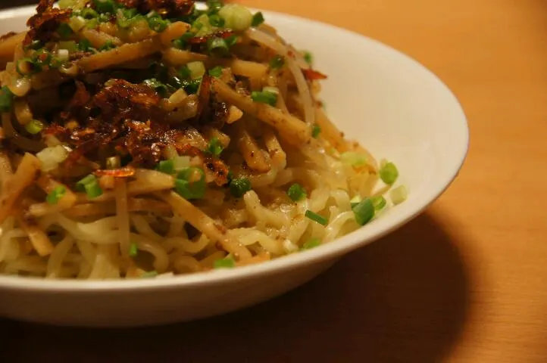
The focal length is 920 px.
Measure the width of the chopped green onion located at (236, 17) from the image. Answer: 0.4 inches
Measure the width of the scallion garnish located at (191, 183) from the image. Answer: 0.4 inches
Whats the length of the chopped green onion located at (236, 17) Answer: 0.6 inches
